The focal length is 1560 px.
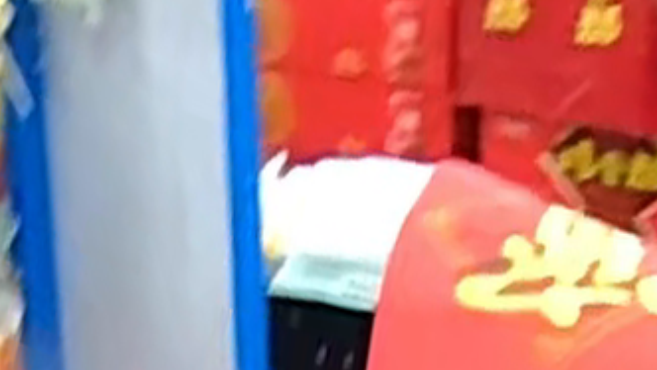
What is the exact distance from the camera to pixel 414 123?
2.25 meters

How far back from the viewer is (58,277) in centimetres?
117.3

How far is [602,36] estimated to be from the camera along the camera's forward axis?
203.7cm

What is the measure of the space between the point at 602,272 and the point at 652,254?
0.187 ft

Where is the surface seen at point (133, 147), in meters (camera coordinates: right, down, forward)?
(-0.143, -0.028, 1.139)

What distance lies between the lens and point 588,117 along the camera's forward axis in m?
2.11

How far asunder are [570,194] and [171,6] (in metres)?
1.00

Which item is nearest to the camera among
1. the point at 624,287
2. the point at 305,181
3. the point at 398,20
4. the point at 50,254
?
the point at 624,287

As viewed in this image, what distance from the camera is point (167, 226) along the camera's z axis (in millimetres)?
1177

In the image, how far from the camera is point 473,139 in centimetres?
219.7

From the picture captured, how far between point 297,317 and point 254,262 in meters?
0.06

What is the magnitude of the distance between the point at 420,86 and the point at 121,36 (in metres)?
1.16

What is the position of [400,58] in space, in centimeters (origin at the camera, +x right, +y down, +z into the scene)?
(10.3, -18.2, 223.2)

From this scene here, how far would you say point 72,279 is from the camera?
3.857ft

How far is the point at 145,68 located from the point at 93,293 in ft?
0.62

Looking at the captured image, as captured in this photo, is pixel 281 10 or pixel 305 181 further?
pixel 281 10

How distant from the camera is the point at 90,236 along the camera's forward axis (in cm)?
116.6

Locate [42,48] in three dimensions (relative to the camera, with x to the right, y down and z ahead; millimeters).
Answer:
(-194, -93, 1055)

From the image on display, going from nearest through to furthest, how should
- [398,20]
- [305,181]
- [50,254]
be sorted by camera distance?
1. [50,254]
2. [305,181]
3. [398,20]

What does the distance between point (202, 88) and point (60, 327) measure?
0.726 feet

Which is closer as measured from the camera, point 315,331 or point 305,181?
point 315,331

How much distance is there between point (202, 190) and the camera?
1.17m
